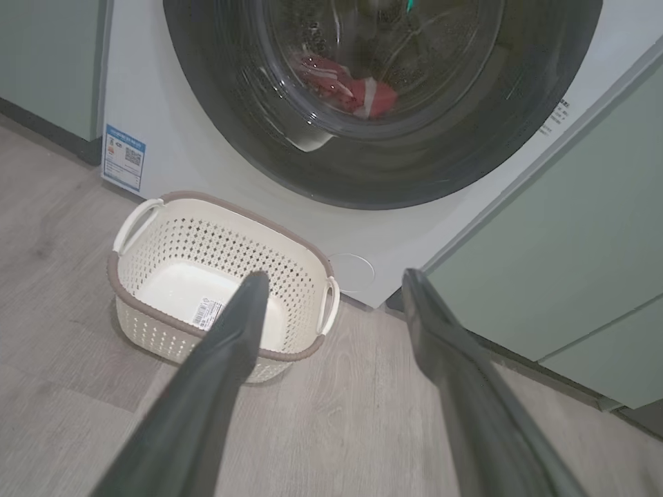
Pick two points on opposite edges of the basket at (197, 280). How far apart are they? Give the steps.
True size ≈ 31.2 cm
Edge pixels: (113, 244), (325, 335)
Apparent size = √((325 − 113)² + (335 − 244)²) = 231 px
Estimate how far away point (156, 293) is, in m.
0.58
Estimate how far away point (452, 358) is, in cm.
7.4
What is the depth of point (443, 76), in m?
0.49
